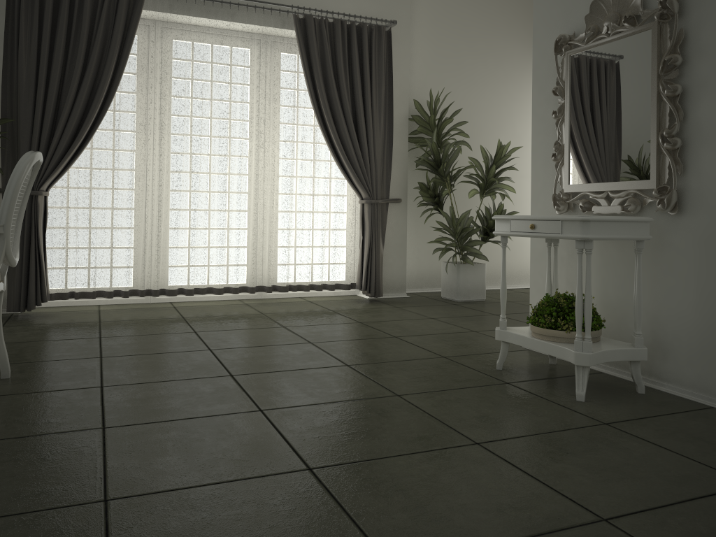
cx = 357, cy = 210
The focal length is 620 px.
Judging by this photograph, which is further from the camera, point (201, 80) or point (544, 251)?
point (201, 80)

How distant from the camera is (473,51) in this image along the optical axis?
22.4 feet

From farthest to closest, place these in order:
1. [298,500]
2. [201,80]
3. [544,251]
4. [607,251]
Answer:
[201,80]
[544,251]
[607,251]
[298,500]

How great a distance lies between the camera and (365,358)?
3.43 meters

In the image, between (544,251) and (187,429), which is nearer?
(187,429)

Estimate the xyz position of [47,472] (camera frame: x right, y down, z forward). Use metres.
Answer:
(-0.94, 0.79, 1.86)

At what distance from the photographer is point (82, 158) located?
493cm

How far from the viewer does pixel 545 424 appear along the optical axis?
236cm

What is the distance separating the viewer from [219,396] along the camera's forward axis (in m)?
2.66

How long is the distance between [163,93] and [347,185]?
182cm

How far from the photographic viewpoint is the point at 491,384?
2.93 m

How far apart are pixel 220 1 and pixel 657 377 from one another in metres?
4.44

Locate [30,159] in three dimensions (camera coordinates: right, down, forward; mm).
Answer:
(-1400, -215, 2638)

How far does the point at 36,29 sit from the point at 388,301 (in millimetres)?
3666

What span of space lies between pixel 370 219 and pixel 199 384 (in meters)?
2.99

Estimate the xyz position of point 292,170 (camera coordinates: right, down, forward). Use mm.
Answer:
(-592, -355, 5591)

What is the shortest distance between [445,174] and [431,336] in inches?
86.7

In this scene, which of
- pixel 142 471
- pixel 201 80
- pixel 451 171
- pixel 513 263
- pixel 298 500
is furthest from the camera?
pixel 513 263

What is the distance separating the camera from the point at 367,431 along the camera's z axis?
2.26 metres

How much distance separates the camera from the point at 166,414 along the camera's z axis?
2410 millimetres

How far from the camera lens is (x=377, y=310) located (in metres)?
5.18

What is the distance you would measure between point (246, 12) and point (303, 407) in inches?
156

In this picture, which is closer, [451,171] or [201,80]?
[201,80]
